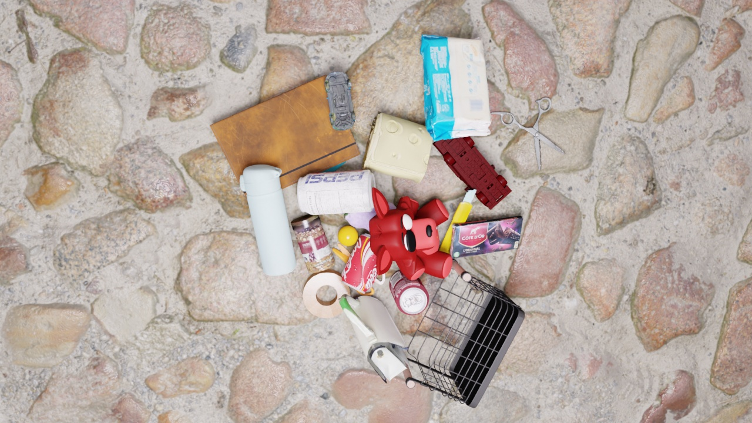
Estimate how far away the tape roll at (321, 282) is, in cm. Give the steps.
Edge pixels: (327, 269), (327, 318)
True size across the view ≈ 9.6 cm
Apparent size = 318 - 269 = 49 px
Focal length ≈ 540 px
Distance = focal length × true size / apparent size = 540 × 9.6 / 49 = 105.8 cm
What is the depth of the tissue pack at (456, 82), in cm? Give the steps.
Edge pixels: (446, 37), (456, 138)
True size across the view ≈ 18.6 cm
Apparent size = √((456 - 446)² + (138 - 37)²) = 101 px
Distance = focal length × true size / apparent size = 540 × 18.6 / 101 = 99.4 cm
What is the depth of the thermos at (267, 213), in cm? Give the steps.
Edge pixels: (258, 164), (276, 276)
True size across the view ≈ 21.2 cm
Apparent size = √((276 - 258)² + (276 - 164)²) = 113 px
Distance = focal length × true size / apparent size = 540 × 21.2 / 113 = 101.3 cm
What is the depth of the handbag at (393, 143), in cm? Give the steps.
Edge pixels: (368, 140), (429, 155)
True size across the view ≈ 11.9 cm
Apparent size = √((429 - 368)² + (155 - 140)²) = 63 px
Distance = focal length × true size / apparent size = 540 × 11.9 / 63 = 102.0 cm
